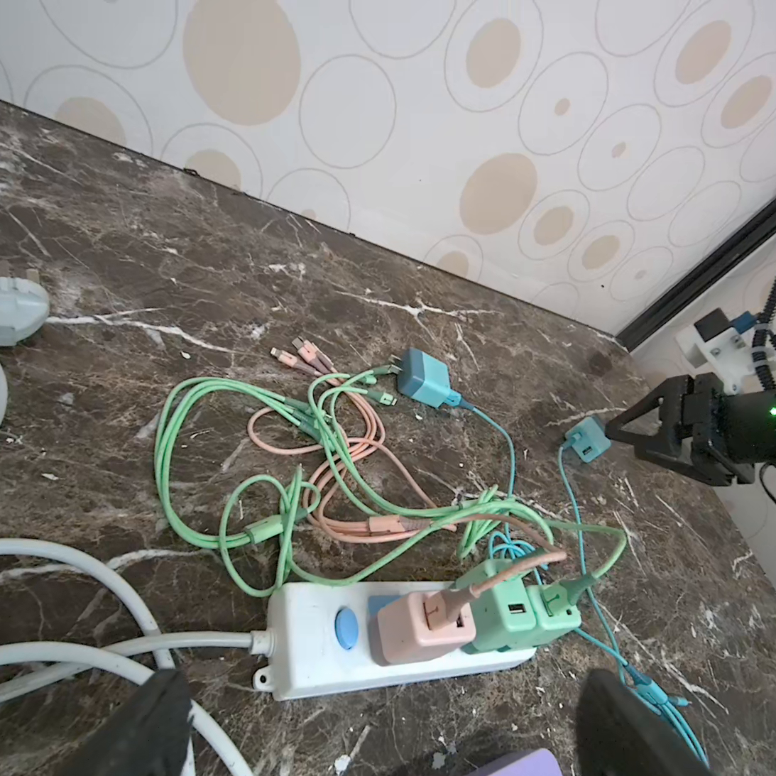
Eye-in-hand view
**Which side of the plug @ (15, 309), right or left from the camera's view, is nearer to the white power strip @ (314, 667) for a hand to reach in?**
Right.

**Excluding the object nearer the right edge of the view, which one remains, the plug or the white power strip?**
The plug.

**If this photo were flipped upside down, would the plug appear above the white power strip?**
No.

